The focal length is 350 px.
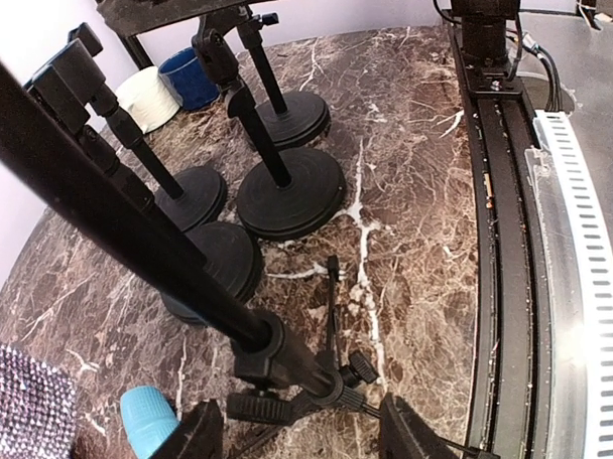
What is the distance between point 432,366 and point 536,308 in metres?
0.09

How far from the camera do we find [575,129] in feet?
0.96

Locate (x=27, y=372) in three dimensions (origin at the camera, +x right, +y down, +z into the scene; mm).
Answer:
(-81, 42, 72)

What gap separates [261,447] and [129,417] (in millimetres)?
104

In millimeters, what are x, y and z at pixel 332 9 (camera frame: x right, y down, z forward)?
(56, -442, 599)

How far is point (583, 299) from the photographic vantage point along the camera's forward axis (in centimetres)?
20.4

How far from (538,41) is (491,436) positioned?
538 mm

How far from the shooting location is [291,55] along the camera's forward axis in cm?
55.8

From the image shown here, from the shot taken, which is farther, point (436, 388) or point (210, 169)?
point (210, 169)

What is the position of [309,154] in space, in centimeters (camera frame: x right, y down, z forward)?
(0.3, -7.9, 35.8)

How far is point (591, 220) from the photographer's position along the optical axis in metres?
0.23

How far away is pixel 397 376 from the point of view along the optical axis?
22.4 centimetres

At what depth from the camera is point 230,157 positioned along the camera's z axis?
42.7 cm

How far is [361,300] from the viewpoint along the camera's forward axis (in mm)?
267

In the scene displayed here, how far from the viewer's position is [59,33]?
537 mm

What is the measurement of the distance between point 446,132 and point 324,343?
0.836 feet

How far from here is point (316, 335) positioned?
0.855 ft

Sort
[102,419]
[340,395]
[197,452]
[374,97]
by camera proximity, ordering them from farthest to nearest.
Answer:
[374,97], [102,419], [340,395], [197,452]

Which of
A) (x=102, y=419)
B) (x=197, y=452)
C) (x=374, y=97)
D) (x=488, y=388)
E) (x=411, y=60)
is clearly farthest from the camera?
(x=411, y=60)

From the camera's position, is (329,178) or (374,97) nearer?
(329,178)

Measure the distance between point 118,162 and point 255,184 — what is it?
161 millimetres

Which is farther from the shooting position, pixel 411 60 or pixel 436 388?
pixel 411 60

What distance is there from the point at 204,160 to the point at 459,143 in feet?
1.03
